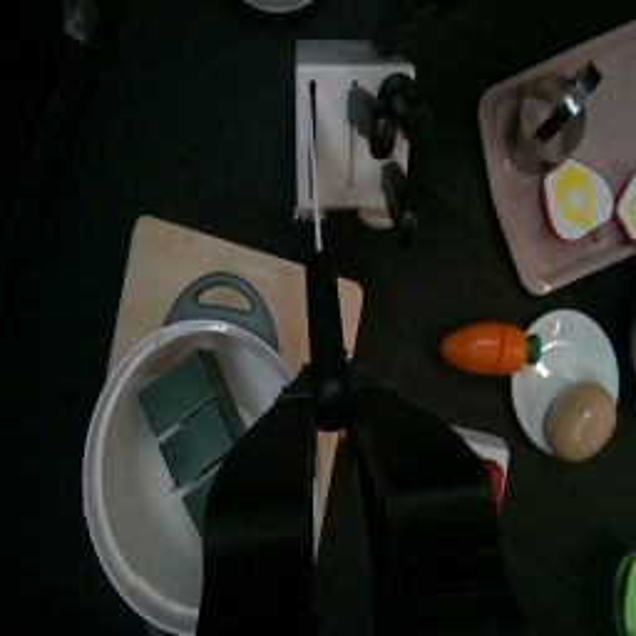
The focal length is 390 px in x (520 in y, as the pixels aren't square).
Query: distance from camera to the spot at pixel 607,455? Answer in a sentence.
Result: The range from the camera to the spot at pixel 607,455 is 34.8 centimetres.
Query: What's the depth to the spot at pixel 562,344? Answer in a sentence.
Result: The range from the camera to the spot at pixel 562,344 is 34.1 centimetres.
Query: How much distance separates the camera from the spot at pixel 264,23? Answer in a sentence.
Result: From where the picture was taken, the spot at pixel 264,23 is about 34.1 centimetres away.
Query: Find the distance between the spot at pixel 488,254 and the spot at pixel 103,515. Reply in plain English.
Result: Straight-line distance, the spot at pixel 488,254 to the spot at pixel 103,515: 32.1 centimetres.
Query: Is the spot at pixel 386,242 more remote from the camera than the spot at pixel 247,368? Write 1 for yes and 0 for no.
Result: 1
